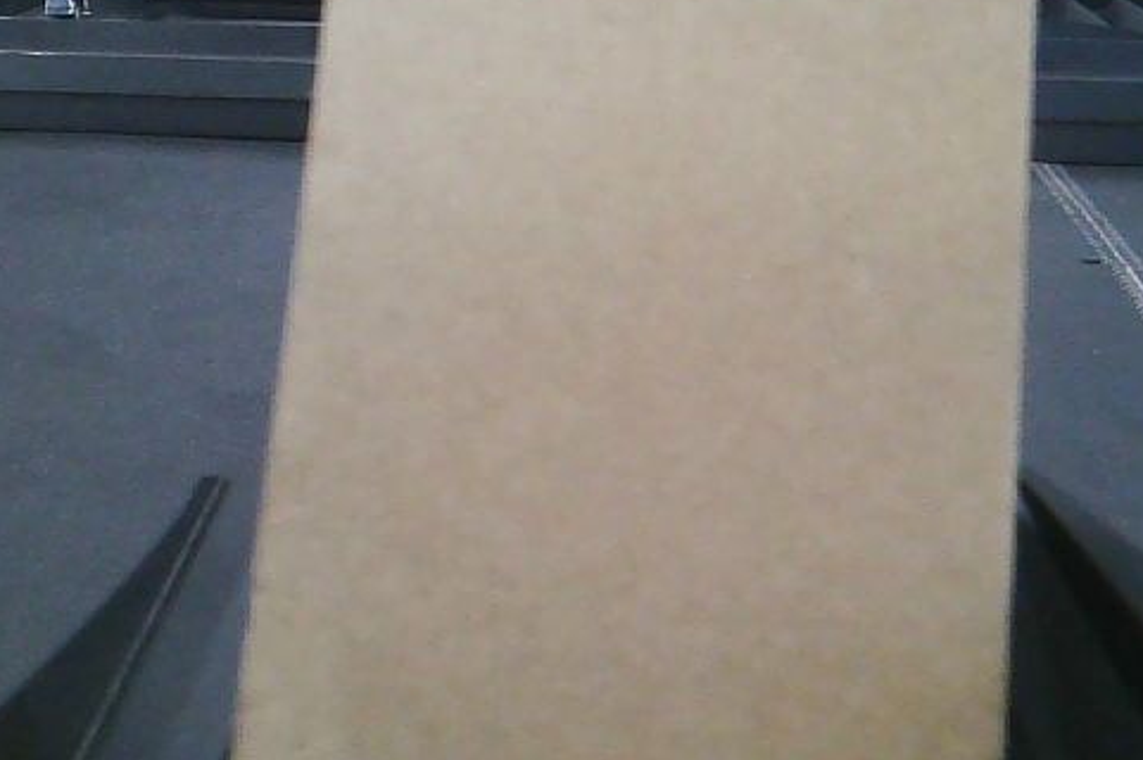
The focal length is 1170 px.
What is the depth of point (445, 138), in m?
0.092
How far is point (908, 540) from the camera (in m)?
0.087
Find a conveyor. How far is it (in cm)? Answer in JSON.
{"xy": [32, 317], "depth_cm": 80.4}
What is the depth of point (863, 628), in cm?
8.7
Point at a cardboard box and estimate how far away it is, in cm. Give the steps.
Position in the image: (659, 295)
Opposite edges: (295, 254), (1022, 284)
Size in the image = √((1022 - 295)² + (284 - 254)²) = 728 px
Real size ≈ 5.5 cm
Distance from the camera = focal length × real size / size in the image = 1170 × 5.5 / 728 = 8.8 cm
